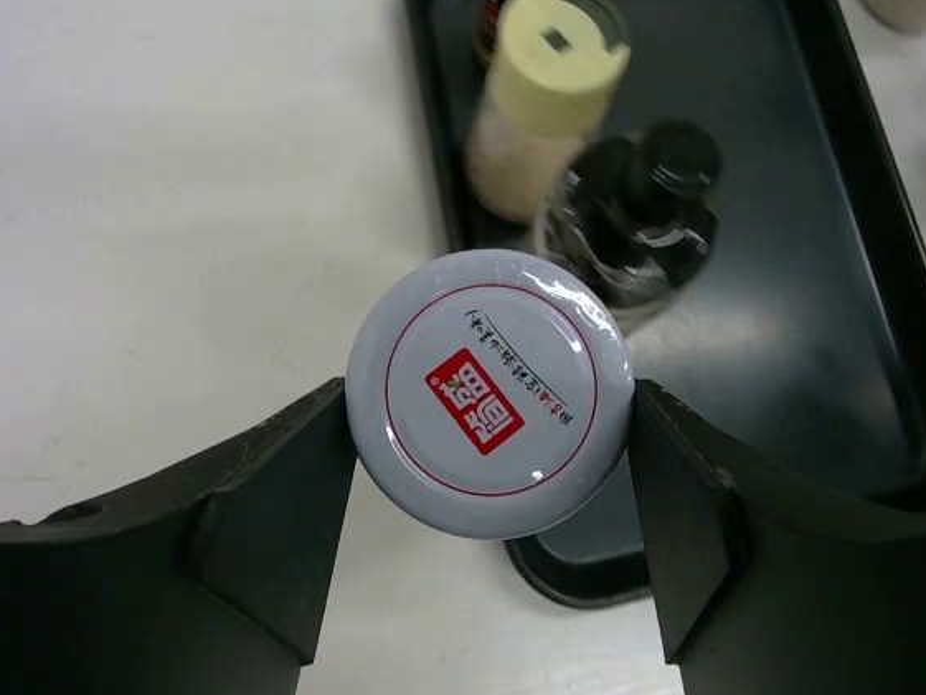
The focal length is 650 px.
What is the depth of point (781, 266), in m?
0.34
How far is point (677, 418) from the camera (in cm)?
11.3
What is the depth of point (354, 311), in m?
0.30
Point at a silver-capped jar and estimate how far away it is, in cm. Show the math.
Pixel: (489, 393)
Edges: (388, 293), (591, 496)
Span in pixels = sqrt((591 - 388)^2 + (496 - 293)^2) = 287 px
Physical span: about 6.0 cm
Distance from the camera = focal length * physical span / span in pixels = 650 * 6.0 / 287 = 13.6 cm
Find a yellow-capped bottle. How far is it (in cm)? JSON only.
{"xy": [550, 83], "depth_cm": 22.3}
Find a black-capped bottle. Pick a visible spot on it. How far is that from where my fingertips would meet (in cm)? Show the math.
Where the fingertips would meet: pixel (492, 394), depth: about 14.9 cm
Black-capped bottle: pixel (644, 215), depth: about 19.5 cm
Forward = object depth - fingertip depth = 19.5 - 14.9 = 4.6 cm
Right of the fingertips: about 4.5 cm
Down from the fingertips: about -4.9 cm
Total distance = sqrt(forward^2 + right^2 + down^2) = sqrt(4.6^2 + 4.5^2 + (-4.9)^2) = 8.1 cm
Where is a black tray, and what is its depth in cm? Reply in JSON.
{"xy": [855, 248], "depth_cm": 34.7}
